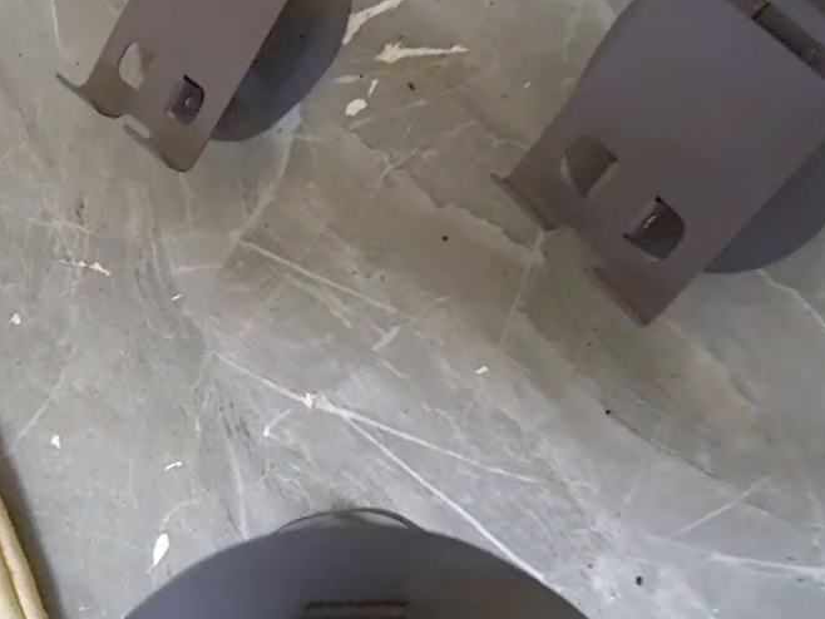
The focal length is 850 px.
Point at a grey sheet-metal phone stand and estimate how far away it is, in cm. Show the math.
Location: (700, 157)
Opposite edges: (610, 32), (812, 234)
Apparent span = sqrt((812 - 610)^2 + (234 - 32)^2) = 286 px
True span: about 7.7 cm
Depth = focal length * true span / apparent span = 850 * 7.7 / 286 = 22.9 cm
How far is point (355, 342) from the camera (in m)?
0.285
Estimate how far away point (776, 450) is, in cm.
23.7
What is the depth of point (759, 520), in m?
0.238
